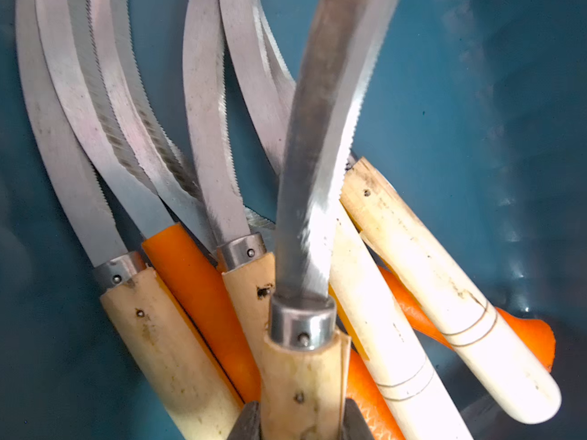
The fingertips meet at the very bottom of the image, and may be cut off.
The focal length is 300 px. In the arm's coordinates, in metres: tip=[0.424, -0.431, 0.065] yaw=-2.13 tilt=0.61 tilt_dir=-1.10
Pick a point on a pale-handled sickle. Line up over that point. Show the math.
Pale-handled sickle: pixel (302, 392)
Going straight down, the gripper lands at: (296, 418)
Offset right in the picture ~ -0.009 m
Offset up in the picture ~ 0.020 m
Picture right, in the arm's axes = (cos(yaw), sin(yaw)) = (cos(-2.13), sin(-2.13)) = (-0.531, -0.848)
Picture up, in the arm's axes = (-sin(yaw), cos(yaw)) = (0.848, -0.531)
Move = offset right * picture right + offset up * picture up = -0.009 * (-0.531, -0.848) + 0.020 * (0.848, -0.531) = (0.022, -0.003) m
Target = tip + move = (0.424, -0.431) + (0.022, -0.003) = (0.446, -0.434) m
Length of the move = sqrt(0.022**2 + (-0.003)**2) = 0.022 m
Lined up already (within 0.02 m)? 0.022 >= 0.02, so no
